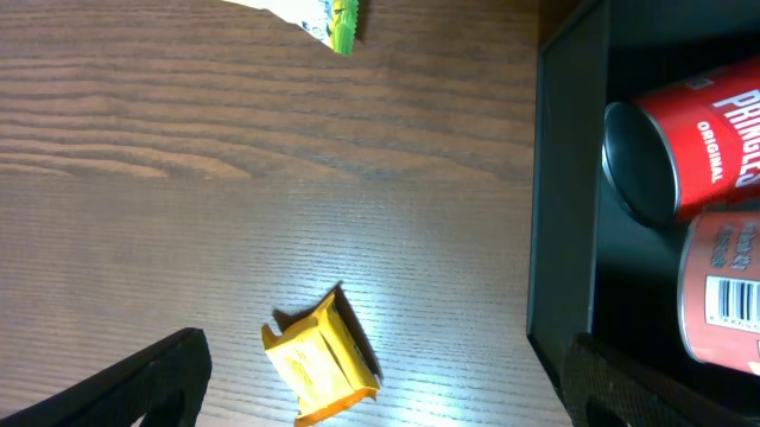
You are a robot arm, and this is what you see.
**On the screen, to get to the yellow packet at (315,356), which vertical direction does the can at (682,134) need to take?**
down

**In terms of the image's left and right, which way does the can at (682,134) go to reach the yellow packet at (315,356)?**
left

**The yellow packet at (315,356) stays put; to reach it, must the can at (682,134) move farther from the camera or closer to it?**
farther

